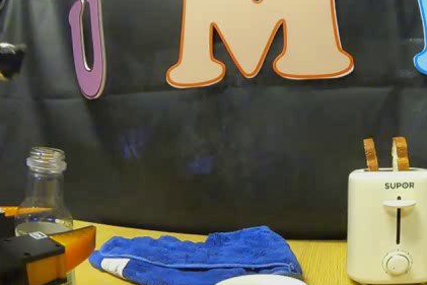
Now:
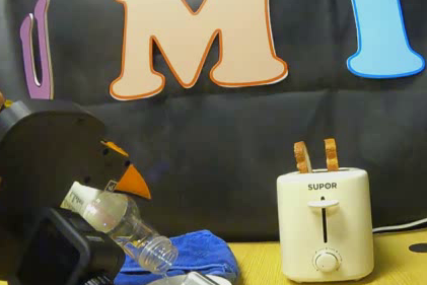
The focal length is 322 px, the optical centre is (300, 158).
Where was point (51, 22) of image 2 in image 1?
[104, 6]
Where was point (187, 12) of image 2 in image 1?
[249, 0]
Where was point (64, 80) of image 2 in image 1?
[117, 65]
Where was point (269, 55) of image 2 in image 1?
[334, 48]
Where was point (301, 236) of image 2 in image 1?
[372, 237]
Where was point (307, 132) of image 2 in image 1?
[373, 129]
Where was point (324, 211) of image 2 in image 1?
[399, 211]
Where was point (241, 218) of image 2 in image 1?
[300, 215]
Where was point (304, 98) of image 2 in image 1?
[370, 94]
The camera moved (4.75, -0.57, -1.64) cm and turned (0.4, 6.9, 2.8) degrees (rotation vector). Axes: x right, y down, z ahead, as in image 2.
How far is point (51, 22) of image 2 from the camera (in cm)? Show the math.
Same point in image 1: (104, 6)
Lens distortion: too large to triangulate
Estimated depth ≈ 57.4 cm
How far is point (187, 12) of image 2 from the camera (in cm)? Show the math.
Same point in image 1: (249, 0)
Lens distortion: too large to triangulate
Estimated depth ≈ 58.8 cm
